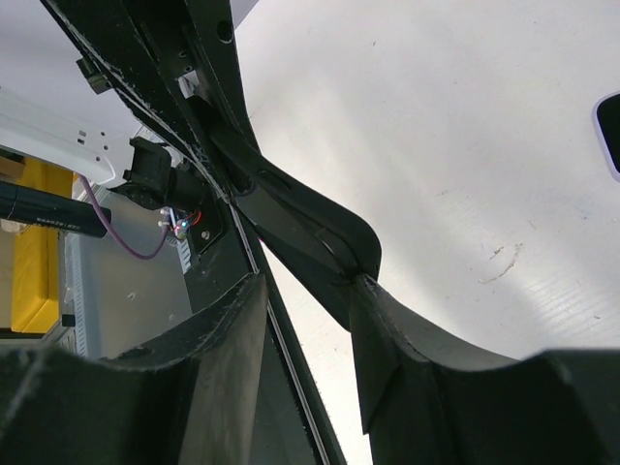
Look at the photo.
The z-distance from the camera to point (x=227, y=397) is 7.8 centimeters.
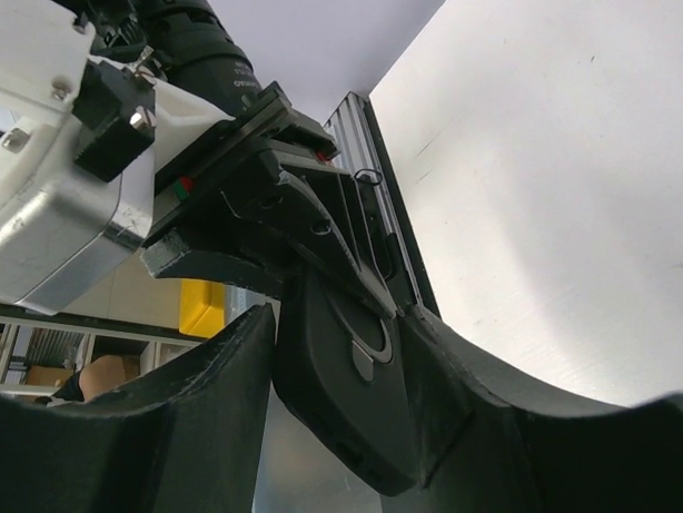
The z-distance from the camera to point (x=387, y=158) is 68.0 centimeters.
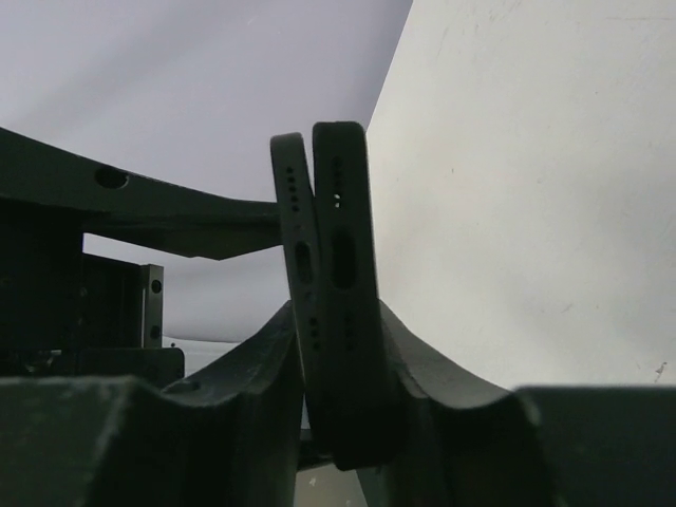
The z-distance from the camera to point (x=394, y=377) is 8.2 centimeters.
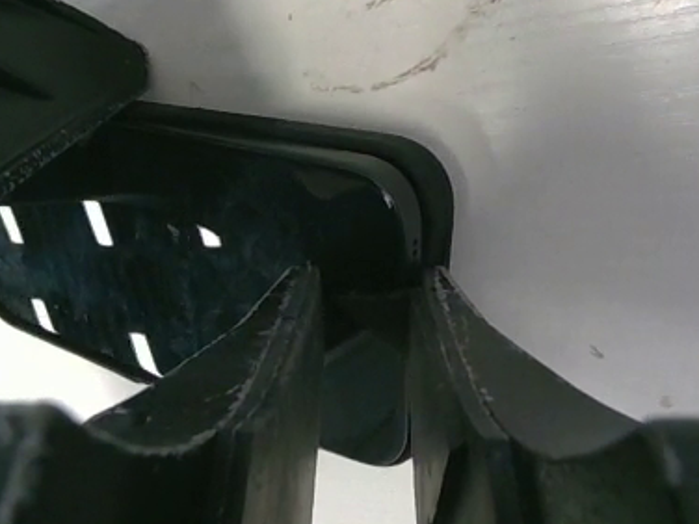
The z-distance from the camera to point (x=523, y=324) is 15.3 centimeters.
